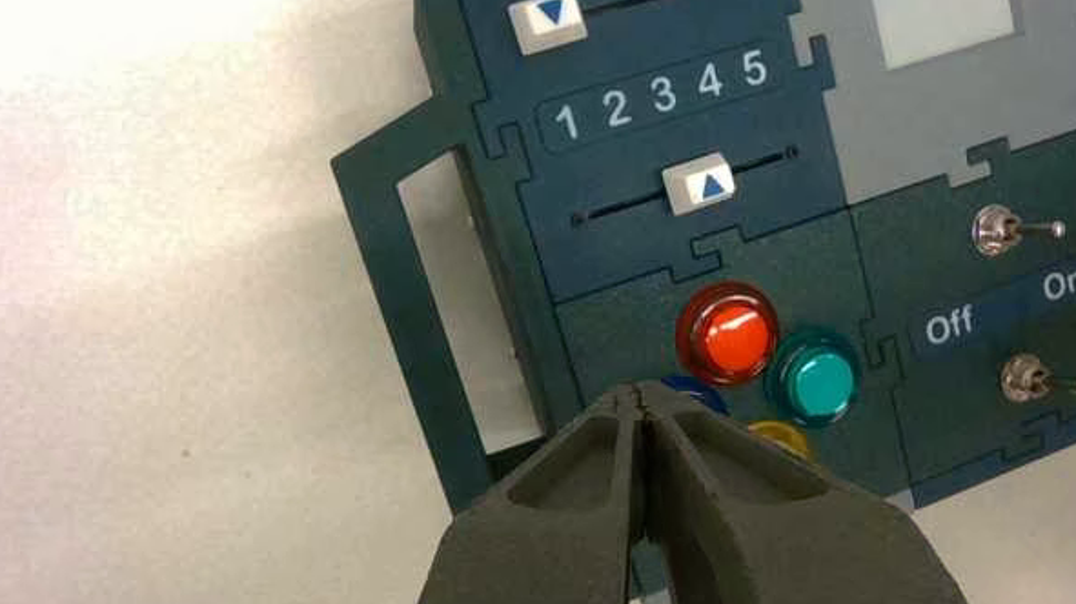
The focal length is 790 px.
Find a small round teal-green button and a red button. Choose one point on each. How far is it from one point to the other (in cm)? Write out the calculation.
Small round teal-green button: at (816, 377), depth ≈ 24.3 cm
Red button: at (729, 335), depth ≈ 23.6 cm
Offset in the image plane ≈ 3.1 cm
Depth offset = 24.3 - 23.6 = 0.7 cm
Total distance = √(offset in the image plane² + depth offset²) = √(3.1² + 0.7²) = 3.2 cm
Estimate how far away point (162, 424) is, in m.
0.29
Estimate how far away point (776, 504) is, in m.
0.09
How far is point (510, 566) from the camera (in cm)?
7.6
